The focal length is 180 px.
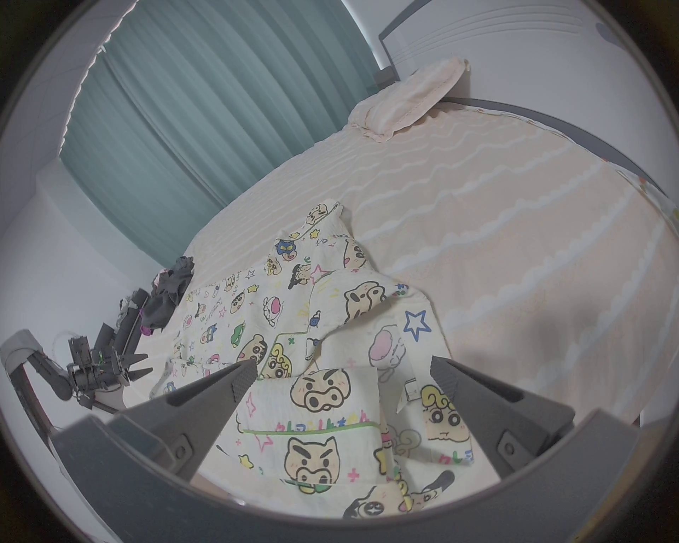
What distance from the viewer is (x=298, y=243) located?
33.2 cm

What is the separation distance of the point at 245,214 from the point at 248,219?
4.85 inches

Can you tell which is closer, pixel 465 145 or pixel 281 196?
pixel 465 145

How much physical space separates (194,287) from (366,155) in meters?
0.70

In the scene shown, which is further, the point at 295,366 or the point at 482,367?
the point at 295,366

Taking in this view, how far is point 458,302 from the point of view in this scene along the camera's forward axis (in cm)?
14.6

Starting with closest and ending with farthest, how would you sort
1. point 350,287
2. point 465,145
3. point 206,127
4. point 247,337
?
point 350,287, point 247,337, point 465,145, point 206,127

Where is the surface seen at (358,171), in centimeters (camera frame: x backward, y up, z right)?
(-40.5, 23.9, 4.6)

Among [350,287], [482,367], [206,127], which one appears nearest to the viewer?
[482,367]

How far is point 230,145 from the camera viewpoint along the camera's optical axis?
1.17 metres

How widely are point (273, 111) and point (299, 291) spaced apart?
151.2 centimetres

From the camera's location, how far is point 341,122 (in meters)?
1.19

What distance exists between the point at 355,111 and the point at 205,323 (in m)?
1.11

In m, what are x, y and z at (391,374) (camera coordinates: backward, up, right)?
(-0.138, -0.086, 0.043)

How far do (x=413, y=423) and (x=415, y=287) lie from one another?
0.393ft

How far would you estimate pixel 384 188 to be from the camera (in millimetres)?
306

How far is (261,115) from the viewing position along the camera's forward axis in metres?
1.05

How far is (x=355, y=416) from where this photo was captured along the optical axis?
10.9cm

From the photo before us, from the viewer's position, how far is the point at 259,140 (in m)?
1.19

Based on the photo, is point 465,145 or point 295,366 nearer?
point 295,366

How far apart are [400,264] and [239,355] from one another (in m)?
0.24

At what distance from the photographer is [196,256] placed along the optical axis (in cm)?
82.2

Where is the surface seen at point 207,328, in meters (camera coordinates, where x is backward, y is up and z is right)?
(-0.331, -0.121, -0.282)
